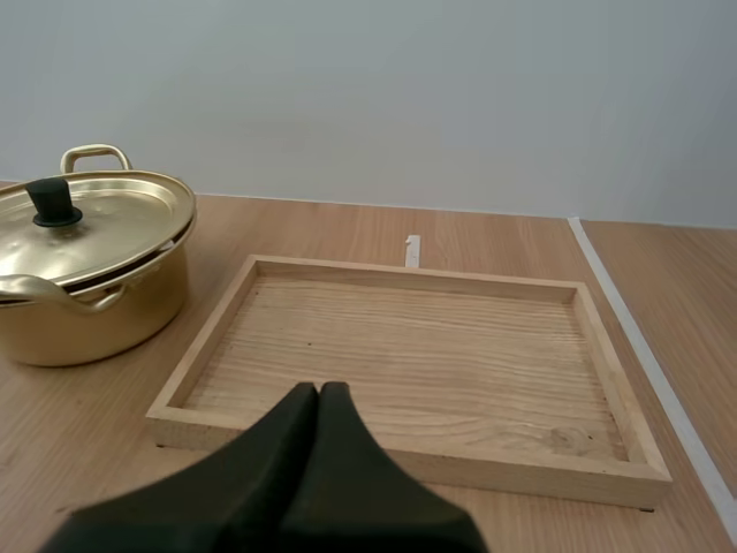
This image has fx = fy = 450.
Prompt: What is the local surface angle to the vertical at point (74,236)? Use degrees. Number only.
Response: 84

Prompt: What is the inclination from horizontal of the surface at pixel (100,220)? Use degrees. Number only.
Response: 6

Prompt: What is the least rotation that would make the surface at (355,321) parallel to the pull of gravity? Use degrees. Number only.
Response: 90

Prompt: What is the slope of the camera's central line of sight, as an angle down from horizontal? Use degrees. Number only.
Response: 35

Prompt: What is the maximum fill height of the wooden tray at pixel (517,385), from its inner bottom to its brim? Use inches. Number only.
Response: 0.6

